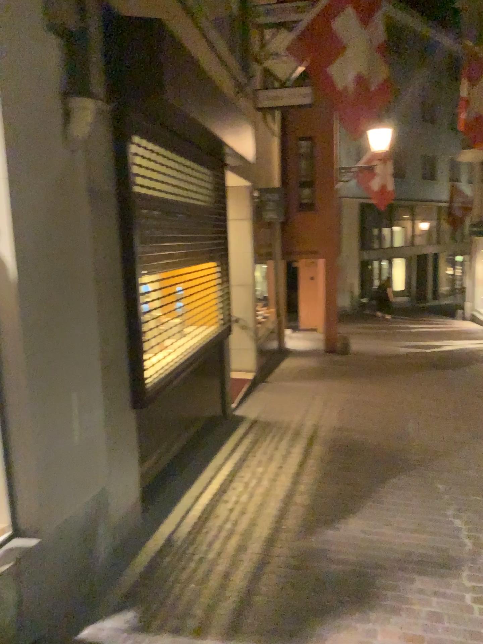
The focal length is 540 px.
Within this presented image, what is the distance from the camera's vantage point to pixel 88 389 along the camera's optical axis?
2.87 m

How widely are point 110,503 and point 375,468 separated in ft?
7.88

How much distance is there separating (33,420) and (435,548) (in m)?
2.48

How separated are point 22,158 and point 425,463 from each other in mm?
4075

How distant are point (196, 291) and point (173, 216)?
816mm

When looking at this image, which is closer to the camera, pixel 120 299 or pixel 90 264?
pixel 90 264

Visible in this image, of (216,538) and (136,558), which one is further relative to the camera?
(216,538)

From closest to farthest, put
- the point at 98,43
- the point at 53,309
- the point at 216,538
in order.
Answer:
the point at 53,309 < the point at 98,43 < the point at 216,538

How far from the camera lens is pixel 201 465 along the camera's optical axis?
4.60m

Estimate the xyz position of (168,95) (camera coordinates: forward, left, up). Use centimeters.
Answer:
(356, 48, 145)

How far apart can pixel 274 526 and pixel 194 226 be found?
2.52 metres

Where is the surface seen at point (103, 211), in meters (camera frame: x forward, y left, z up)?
(3.11, 0.80, 0.60)

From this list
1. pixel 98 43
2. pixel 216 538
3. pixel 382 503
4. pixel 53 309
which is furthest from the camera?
pixel 382 503

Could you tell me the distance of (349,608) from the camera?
2.66m

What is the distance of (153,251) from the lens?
3791mm

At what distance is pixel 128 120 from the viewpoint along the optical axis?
331cm

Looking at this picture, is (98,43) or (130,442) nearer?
(98,43)

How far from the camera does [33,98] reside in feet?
7.79

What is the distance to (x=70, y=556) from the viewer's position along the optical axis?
2.70 m

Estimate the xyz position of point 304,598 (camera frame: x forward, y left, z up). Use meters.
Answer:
(2.74, -0.33, -1.45)

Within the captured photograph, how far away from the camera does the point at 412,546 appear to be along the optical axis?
3.30 m

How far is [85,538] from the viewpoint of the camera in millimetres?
2848

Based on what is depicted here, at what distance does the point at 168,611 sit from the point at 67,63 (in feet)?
8.98
